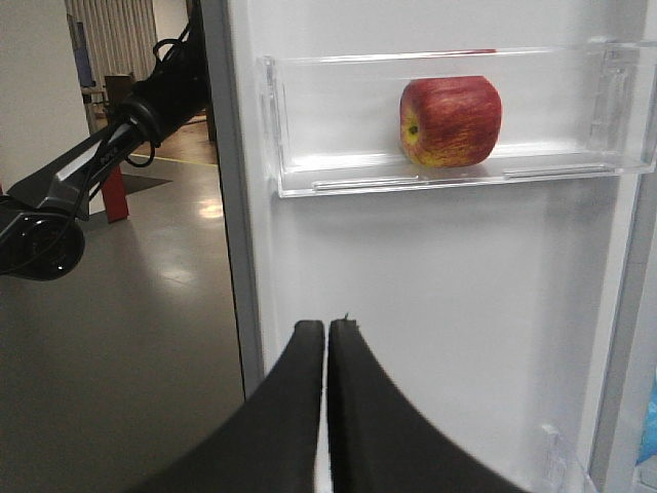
Q1. If the image were mistakenly rotated 180 degrees, which side of centre would the apple land on, right or left?
a. right b. left
A1. b

Q2. Which side edge of the frame is the apple closest to: left or right?
a. left b. right
A2. b

Q3. If one arm comes in from the left edge of the photo and another from the right, which arm is nearer to the fridge seen at (496, 279), left or right?
a. right b. left
A3. a

